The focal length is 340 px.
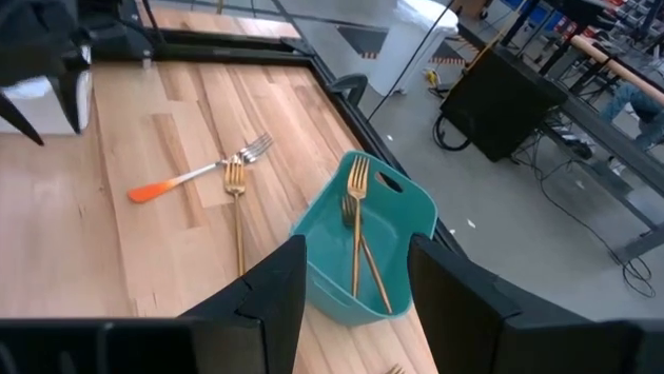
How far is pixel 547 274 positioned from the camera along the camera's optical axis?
193.5 cm

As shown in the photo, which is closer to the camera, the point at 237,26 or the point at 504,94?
the point at 237,26

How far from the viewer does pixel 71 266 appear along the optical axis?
1.061 ft

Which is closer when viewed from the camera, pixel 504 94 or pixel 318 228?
pixel 318 228

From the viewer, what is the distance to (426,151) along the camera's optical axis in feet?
7.472

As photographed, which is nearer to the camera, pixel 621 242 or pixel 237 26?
pixel 237 26

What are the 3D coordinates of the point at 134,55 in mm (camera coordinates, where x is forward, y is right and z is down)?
(524, -307, -205)

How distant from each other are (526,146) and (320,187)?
101.42 inches

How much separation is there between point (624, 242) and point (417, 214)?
2.821 metres

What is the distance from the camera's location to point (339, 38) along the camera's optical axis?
9.455 ft

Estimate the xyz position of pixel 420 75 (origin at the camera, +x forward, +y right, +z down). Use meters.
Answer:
(3.027, 0.776, -0.987)

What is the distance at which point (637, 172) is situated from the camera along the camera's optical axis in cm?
211.2

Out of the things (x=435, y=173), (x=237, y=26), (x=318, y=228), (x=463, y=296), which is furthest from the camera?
(x=435, y=173)

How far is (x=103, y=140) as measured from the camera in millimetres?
428

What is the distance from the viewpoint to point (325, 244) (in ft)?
1.461

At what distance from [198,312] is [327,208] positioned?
41.6cm

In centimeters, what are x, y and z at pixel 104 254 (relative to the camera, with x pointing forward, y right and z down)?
(34.1, -23.1, 6.9)

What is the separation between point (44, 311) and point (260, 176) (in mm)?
274

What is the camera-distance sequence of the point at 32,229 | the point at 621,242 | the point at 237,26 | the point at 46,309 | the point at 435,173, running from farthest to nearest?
1. the point at 621,242
2. the point at 435,173
3. the point at 237,26
4. the point at 32,229
5. the point at 46,309

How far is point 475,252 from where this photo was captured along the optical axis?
183.0cm

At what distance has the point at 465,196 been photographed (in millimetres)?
2105

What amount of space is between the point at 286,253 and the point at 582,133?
307.1 centimetres

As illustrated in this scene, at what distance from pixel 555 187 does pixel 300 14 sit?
2488mm
